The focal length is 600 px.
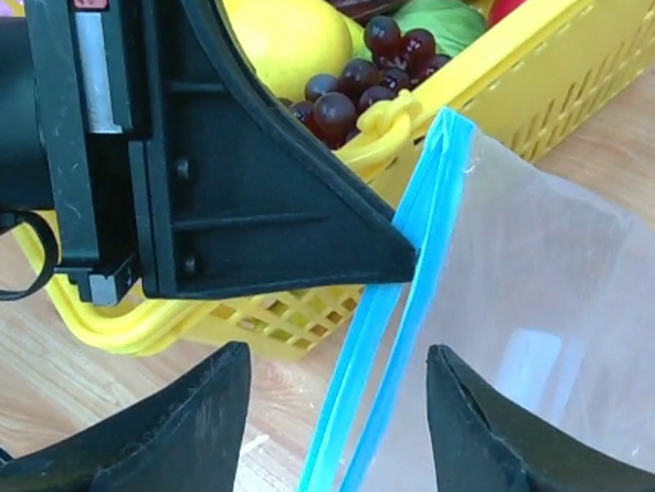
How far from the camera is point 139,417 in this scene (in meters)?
0.096

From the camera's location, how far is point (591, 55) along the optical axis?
0.350m

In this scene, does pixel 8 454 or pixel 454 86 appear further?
pixel 8 454

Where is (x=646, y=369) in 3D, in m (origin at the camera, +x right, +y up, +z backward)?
(0.212, -0.082, -0.378)

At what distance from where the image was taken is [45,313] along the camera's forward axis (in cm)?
52.5

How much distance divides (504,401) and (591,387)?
0.290 metres

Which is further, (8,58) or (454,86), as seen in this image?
(454,86)

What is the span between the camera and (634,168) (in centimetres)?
45.6

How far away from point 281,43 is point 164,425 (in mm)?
260

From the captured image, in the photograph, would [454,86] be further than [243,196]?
Yes

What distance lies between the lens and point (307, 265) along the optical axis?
0.635 ft

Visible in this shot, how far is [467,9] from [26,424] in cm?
47.5

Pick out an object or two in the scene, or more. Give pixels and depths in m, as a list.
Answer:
- food (283, 34): 0.317 m

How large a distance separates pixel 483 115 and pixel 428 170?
134 millimetres

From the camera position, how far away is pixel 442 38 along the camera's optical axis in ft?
1.402

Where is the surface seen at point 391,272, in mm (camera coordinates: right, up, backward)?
(21, -9, -196)

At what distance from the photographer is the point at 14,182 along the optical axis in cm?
17.4

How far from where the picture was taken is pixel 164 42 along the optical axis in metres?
0.162
